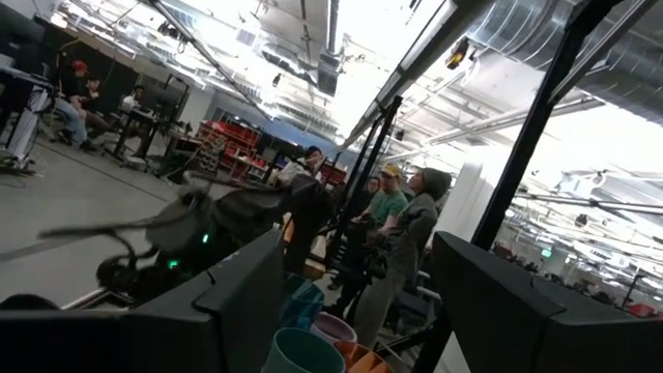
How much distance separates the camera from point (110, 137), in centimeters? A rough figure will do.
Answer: 530 centimeters
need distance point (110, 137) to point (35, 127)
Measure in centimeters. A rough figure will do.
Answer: 182 centimeters
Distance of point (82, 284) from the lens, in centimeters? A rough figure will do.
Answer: 219 centimeters
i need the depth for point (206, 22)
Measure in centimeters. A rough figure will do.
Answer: 507 centimeters
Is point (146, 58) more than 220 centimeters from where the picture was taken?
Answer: yep
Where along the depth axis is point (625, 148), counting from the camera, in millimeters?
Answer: 3565 millimeters
